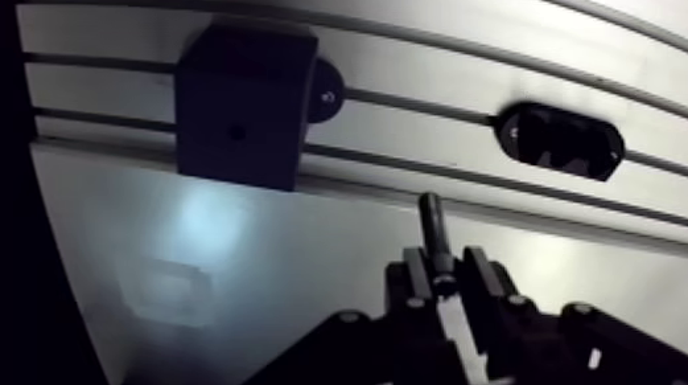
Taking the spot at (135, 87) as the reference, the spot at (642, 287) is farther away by 7.4 centimeters.
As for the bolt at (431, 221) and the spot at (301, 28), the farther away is the spot at (301, 28).
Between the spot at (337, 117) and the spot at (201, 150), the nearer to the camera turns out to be the spot at (201, 150).
